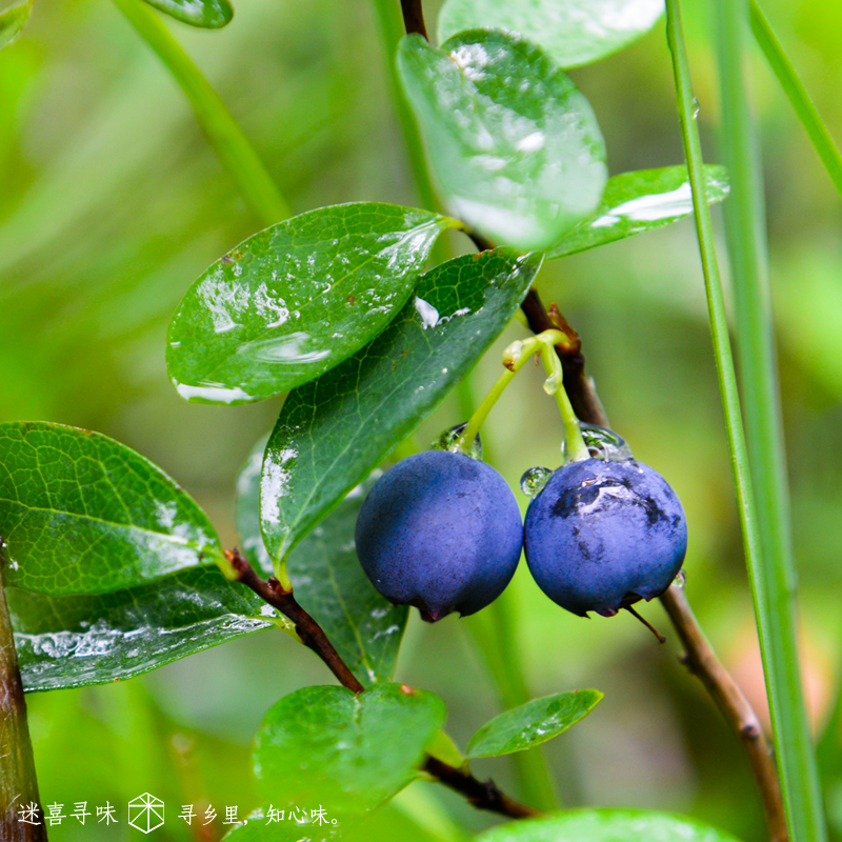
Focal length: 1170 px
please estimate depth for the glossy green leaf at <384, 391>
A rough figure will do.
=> 3 inches
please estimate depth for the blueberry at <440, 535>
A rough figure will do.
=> 3 inches
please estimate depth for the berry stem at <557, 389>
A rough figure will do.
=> 3 inches
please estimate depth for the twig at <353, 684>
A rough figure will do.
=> 3 inches
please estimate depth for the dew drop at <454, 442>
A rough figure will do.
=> 3 inches
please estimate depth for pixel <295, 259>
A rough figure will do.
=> 3 inches
